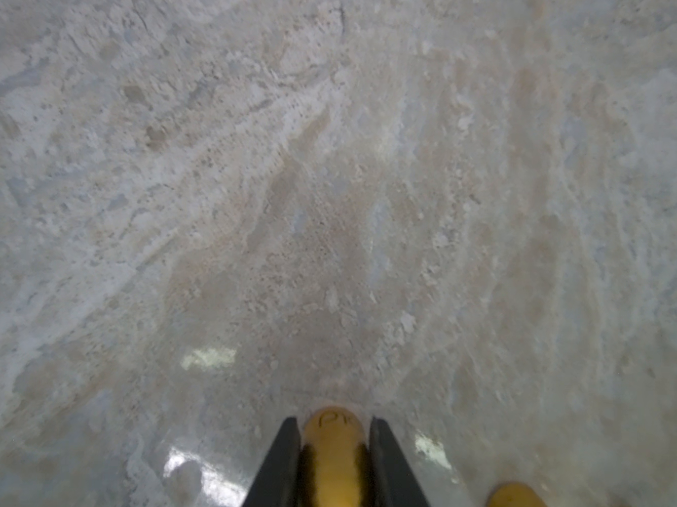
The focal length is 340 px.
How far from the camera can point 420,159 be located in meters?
0.10

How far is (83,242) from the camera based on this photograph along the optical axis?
0.10 m

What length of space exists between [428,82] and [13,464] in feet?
0.53

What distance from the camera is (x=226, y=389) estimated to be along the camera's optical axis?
0.10m

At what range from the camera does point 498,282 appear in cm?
10.6

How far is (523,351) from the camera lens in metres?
0.11

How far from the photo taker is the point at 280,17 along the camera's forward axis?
0.328ft

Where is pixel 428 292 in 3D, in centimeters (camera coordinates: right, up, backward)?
(2.8, -1.1, -10.5)

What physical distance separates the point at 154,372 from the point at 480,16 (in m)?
0.14

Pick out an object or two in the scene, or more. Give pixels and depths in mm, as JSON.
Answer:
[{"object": "gold cap", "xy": [332, 474], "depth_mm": 78}]

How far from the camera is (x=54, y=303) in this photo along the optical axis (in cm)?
10.0

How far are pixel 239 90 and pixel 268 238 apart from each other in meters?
0.04

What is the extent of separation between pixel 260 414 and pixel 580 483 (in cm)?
10.4

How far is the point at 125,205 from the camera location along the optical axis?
100 millimetres

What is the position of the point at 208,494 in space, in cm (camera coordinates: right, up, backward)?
(-3.9, -6.7, -10.4)
